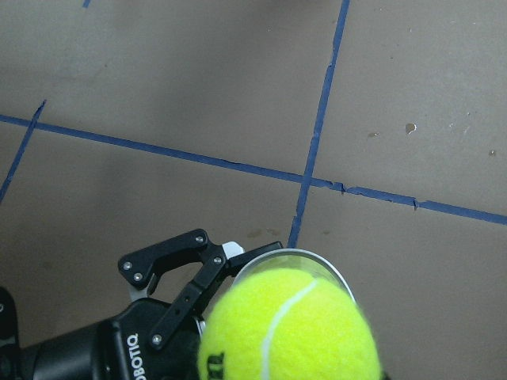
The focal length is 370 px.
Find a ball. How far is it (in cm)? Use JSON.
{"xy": [288, 332], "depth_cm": 12.8}
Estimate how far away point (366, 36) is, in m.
0.49
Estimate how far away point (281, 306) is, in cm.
13.5
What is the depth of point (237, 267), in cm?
24.1
